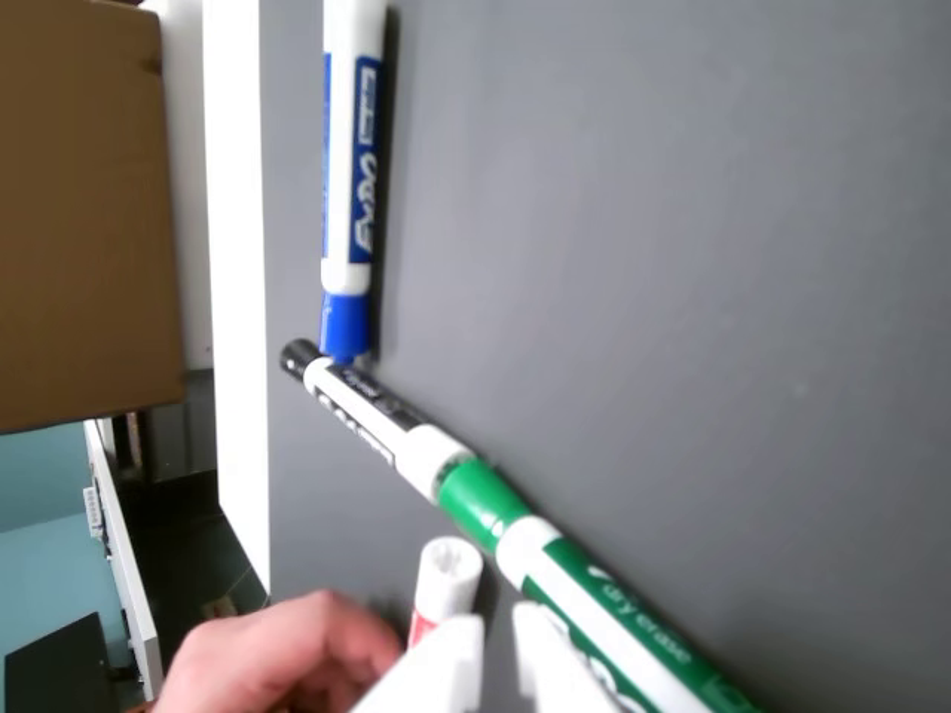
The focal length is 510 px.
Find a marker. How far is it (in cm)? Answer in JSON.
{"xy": [345, 278], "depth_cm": 17.8}
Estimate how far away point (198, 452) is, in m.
2.29
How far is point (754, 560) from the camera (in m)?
0.09
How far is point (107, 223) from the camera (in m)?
0.49
